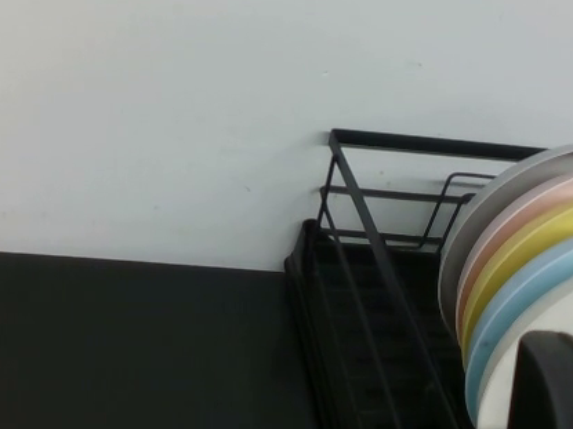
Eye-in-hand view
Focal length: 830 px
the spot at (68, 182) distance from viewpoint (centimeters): 65
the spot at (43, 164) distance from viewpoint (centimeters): 63
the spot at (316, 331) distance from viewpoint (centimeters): 63
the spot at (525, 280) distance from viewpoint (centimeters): 50
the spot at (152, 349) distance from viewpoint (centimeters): 61
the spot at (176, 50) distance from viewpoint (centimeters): 59
